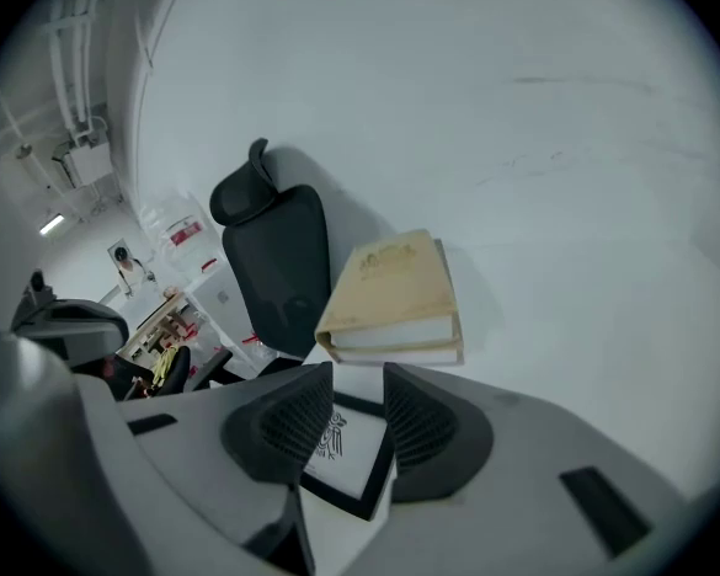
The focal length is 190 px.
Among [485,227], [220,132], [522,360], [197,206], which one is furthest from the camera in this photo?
[197,206]

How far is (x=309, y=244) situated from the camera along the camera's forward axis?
1.298 ft

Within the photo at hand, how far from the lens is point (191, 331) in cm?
122.6

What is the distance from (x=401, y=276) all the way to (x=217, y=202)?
62.9 centimetres

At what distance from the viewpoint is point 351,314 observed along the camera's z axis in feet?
0.717

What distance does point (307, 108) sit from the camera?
11.99 inches

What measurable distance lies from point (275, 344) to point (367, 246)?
24.05 inches

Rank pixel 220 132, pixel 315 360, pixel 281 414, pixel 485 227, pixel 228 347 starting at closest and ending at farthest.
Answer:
pixel 281 414 < pixel 315 360 < pixel 485 227 < pixel 220 132 < pixel 228 347

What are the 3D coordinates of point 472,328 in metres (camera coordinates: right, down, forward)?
(0.157, 0.057, 0.239)

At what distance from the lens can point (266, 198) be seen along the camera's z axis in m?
0.395

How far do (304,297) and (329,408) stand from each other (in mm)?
414

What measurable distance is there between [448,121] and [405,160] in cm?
11.0

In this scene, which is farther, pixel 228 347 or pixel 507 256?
pixel 228 347

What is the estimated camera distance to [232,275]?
3.097 feet

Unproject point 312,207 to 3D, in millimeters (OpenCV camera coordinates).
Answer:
(-96, -160, 345)

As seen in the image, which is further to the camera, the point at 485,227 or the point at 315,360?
the point at 485,227

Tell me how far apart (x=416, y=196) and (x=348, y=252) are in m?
0.249

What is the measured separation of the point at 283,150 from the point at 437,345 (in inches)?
21.58

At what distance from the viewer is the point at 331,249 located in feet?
1.804

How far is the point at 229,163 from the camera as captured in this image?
48.6 cm

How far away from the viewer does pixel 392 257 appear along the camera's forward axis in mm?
289

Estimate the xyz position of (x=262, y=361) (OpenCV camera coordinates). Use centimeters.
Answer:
(-52.6, 40.4, 91.6)

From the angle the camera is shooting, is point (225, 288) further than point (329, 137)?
Yes
